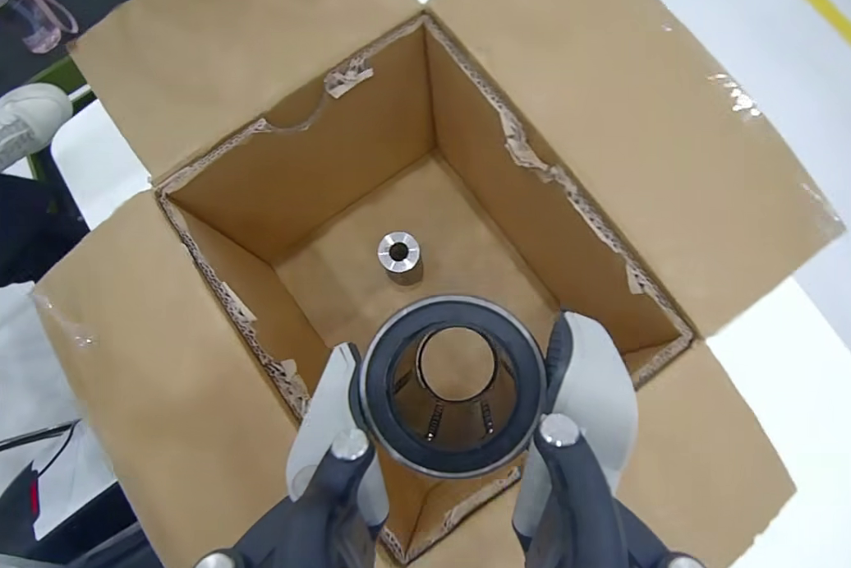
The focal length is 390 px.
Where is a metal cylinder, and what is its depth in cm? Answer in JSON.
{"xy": [399, 251], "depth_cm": 36.8}
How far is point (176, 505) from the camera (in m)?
0.234
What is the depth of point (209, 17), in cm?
25.4
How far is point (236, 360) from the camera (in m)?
0.240
